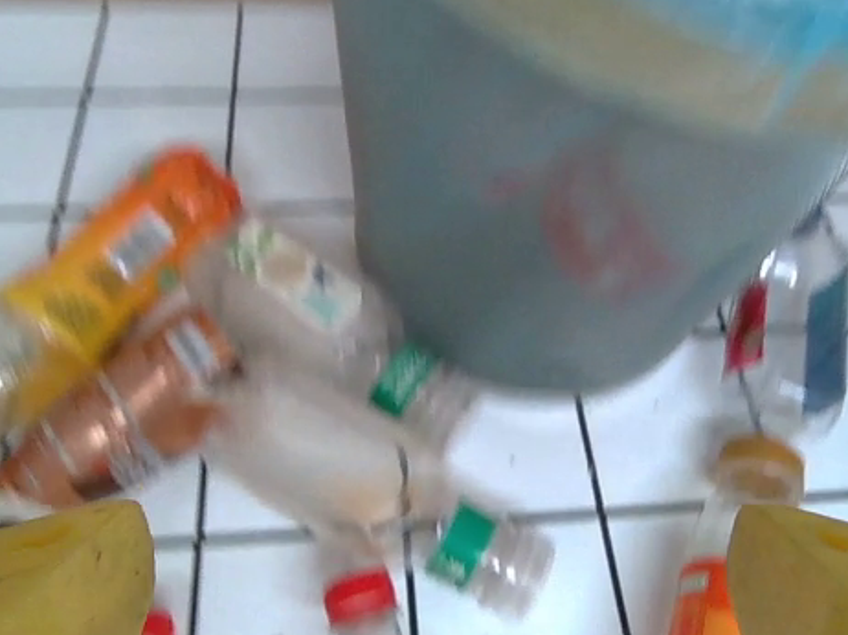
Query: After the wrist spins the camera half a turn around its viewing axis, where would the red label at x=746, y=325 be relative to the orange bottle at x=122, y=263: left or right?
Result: left
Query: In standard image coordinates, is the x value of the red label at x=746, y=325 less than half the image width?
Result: no
